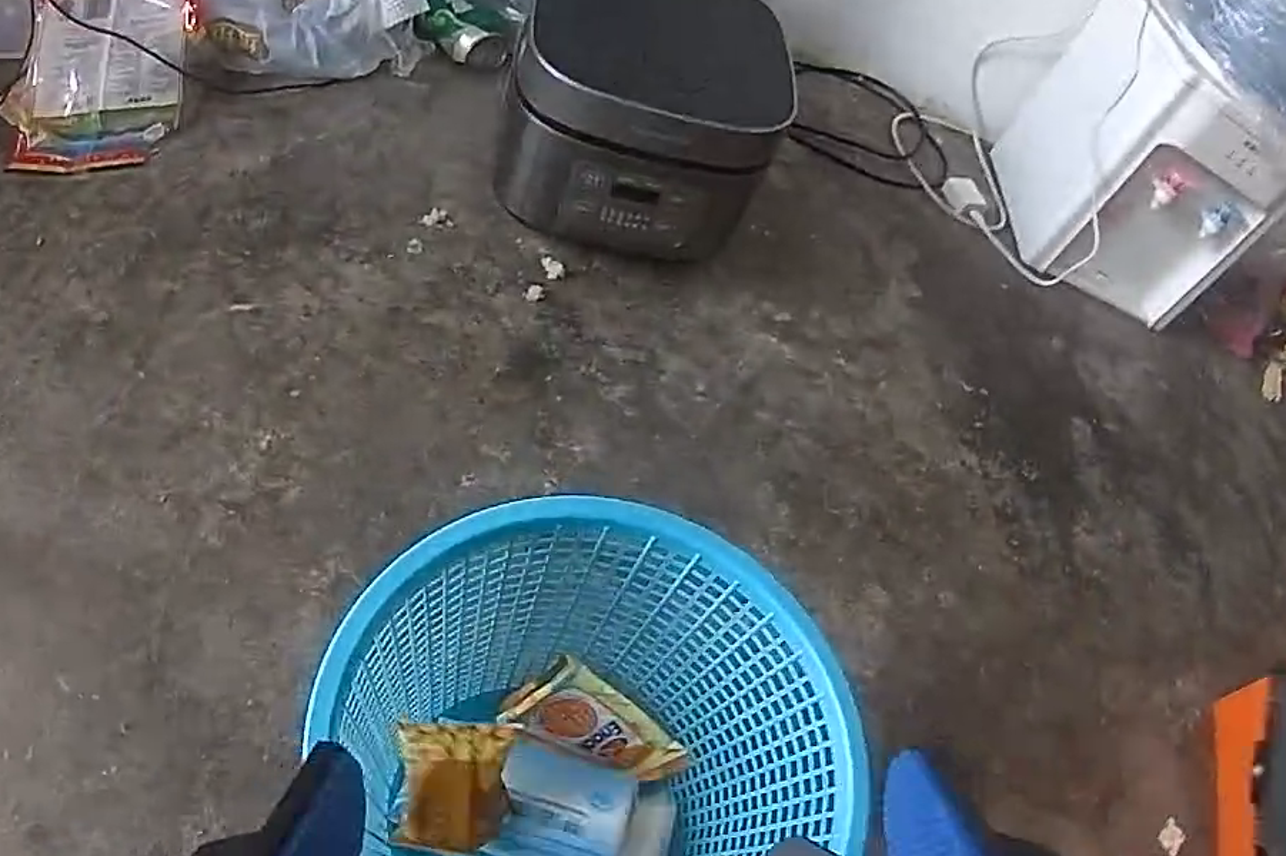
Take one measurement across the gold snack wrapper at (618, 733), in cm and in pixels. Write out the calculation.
True size ≈ 10.6 cm
Endpoints: (531, 684), (681, 769)
Size in pixels = √((681 − 531)² + (769 − 684)²) = 172 px
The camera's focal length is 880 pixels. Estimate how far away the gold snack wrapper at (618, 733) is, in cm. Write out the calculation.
Depth = focal length × true size / size in pixels = 880 × 10.6 / 172 = 54.2 cm
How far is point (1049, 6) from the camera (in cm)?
88.2
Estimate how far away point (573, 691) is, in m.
0.511
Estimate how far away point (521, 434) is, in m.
0.666
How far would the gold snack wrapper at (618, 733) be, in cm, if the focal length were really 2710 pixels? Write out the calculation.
Depth = focal length × true size / size in pixels = 2710 × 10.6 / 172 = 167.0 cm
